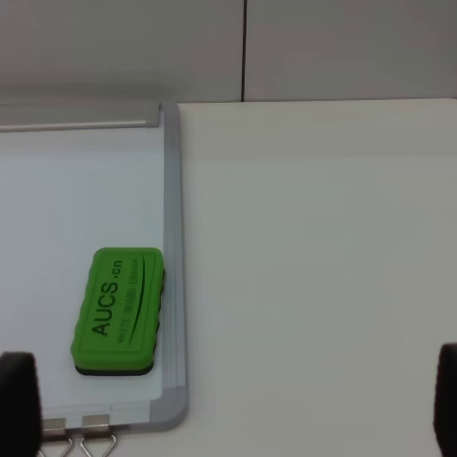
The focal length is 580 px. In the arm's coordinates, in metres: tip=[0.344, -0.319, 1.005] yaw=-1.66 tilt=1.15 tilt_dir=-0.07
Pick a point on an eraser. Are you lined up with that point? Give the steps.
Eraser: pixel (119, 308)
Going straight down, the gripper lands: below the picture
Offset right in the picture ~ -0.078 m
Offset up in the picture ~ 0.200 m
Picture right, in the arm's axes = (cos(yaw), sin(yaw)) = (cos(-1.66), sin(-1.66)) = (-0.089, -0.996)
Picture up, in the arm's axes = (-sin(yaw), cos(yaw)) = (0.996, -0.089)
Move = offset right * picture right + offset up * picture up = -0.078 * (-0.089, -0.996) + 0.200 * (0.996, -0.089) = (0.206, 0.060) m
Goal = tip + move = (0.344, -0.319) + (0.206, 0.060) = (0.550, -0.259) m
Distance to move = sqrt(0.206**2 + 0.060**2) = 0.215 m
Lined up (within 0.02 m)? 0.215 >= 0.02, so no
